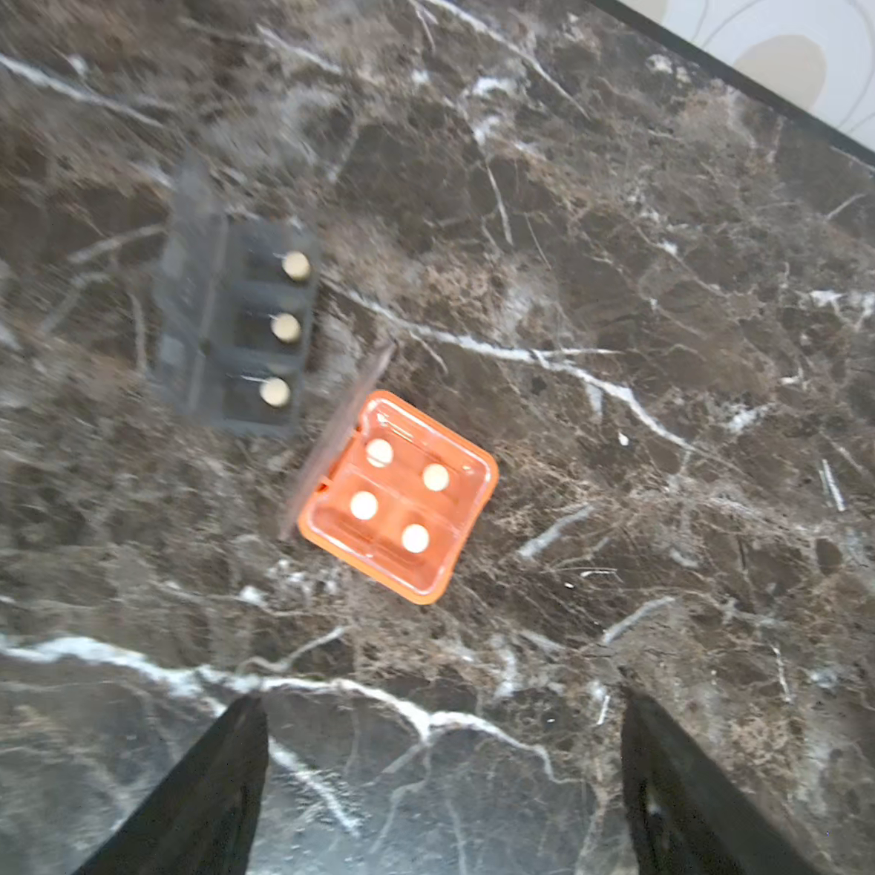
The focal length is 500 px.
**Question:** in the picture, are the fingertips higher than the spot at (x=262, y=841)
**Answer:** yes

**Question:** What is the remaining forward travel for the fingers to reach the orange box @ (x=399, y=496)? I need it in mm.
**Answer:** about 120 millimetres

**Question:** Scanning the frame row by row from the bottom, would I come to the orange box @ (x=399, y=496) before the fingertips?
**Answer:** no

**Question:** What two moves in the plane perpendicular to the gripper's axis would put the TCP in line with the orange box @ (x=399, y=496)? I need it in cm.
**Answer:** left: 1.8 centimetres, down: 2.7 centimetres

